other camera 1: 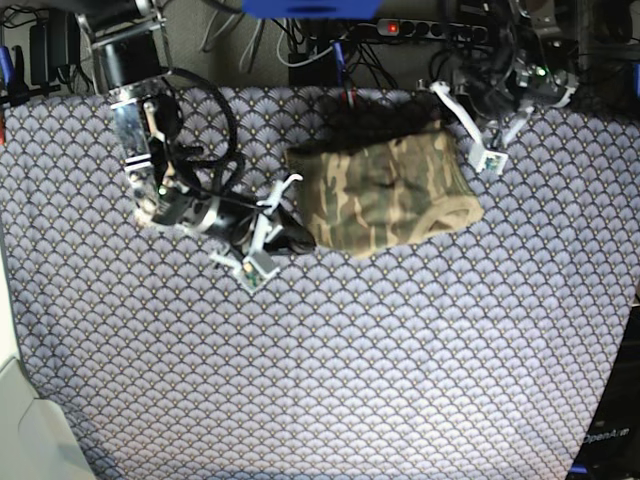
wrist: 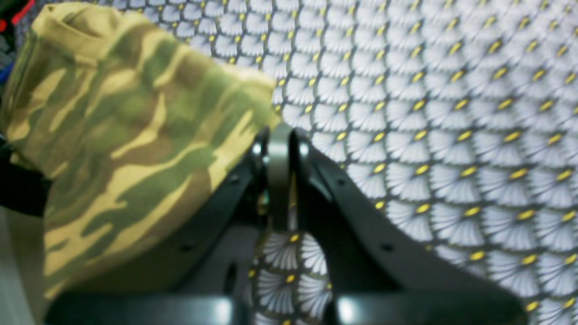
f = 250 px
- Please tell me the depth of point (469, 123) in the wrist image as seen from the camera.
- Roughly 18.1cm
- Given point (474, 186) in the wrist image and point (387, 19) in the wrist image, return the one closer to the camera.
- Point (474, 186) in the wrist image
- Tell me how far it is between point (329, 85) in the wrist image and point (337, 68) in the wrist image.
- Roughly 1.9cm
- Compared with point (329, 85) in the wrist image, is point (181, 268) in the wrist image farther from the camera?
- No
